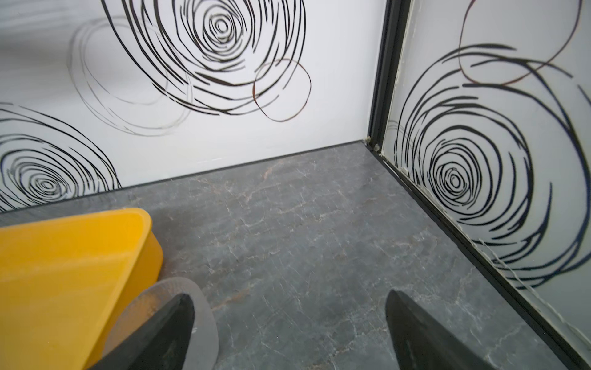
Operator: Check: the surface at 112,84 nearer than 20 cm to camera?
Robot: no
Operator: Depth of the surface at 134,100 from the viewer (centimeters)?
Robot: 40.3
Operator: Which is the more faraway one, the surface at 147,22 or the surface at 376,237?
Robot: surface at 147,22
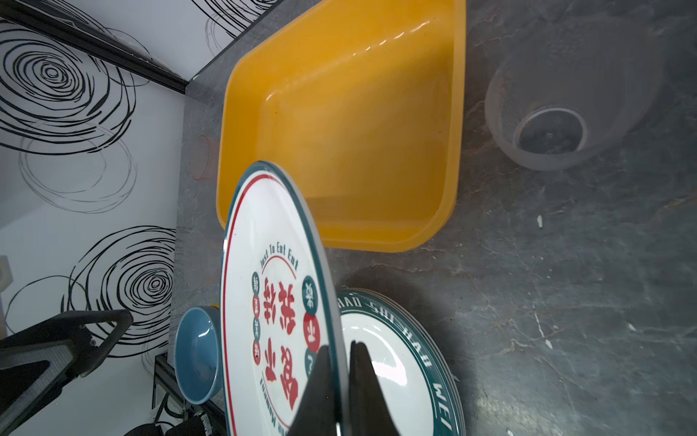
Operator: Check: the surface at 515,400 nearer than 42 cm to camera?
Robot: yes
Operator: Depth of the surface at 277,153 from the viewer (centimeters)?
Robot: 40.3
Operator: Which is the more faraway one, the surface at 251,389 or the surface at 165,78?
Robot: surface at 165,78
